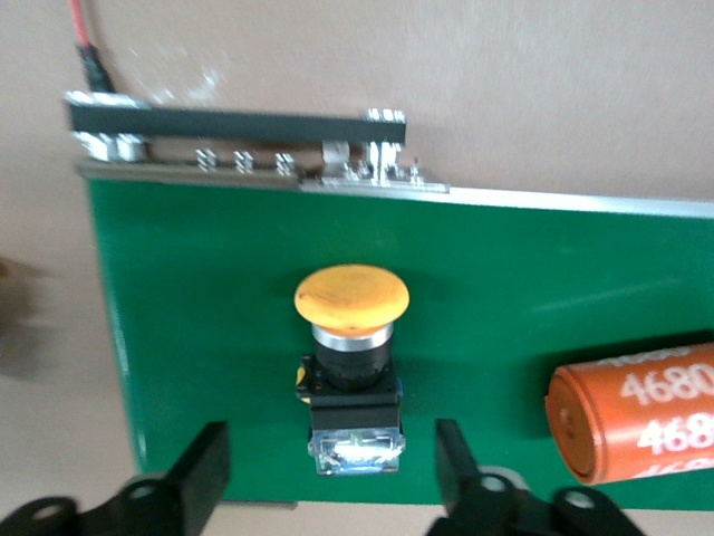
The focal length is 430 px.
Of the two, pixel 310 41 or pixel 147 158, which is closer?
pixel 147 158

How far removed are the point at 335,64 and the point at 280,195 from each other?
87 mm

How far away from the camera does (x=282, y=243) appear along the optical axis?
0.16 metres

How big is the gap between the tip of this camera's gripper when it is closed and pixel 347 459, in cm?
1.2

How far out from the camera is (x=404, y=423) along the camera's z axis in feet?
0.62

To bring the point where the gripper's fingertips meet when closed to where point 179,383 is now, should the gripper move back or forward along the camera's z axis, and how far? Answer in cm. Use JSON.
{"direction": "forward", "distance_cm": 1.9}

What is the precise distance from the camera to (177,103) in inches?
8.15

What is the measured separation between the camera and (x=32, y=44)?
0.20 metres

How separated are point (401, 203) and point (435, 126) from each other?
78mm

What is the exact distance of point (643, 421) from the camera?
15.5 centimetres

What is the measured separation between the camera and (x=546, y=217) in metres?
0.16

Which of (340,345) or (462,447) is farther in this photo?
(340,345)

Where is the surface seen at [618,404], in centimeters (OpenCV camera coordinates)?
(9.5, 4.8, 15.8)

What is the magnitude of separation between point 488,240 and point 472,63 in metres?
0.10

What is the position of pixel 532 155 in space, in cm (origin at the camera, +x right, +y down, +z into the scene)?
(8.8, -6.0, 22.0)

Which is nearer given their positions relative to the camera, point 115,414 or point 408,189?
point 408,189

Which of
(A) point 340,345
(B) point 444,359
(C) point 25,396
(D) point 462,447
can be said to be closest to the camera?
(D) point 462,447

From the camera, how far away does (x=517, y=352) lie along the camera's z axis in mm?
179

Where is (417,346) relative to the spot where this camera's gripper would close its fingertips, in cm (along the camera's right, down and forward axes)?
(3.4, -3.2, 1.3)

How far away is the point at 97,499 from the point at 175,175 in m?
0.27

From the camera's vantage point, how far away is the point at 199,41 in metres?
0.20

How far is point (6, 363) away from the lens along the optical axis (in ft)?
0.84

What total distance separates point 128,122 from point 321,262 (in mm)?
84

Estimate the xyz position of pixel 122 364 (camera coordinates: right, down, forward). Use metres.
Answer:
(-0.102, 0.039, 0.183)

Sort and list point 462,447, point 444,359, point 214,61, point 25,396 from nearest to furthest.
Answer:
point 462,447 → point 444,359 → point 214,61 → point 25,396

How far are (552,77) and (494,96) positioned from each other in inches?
1.13

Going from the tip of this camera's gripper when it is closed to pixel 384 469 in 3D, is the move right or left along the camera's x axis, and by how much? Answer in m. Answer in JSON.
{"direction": "right", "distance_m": 0.020}
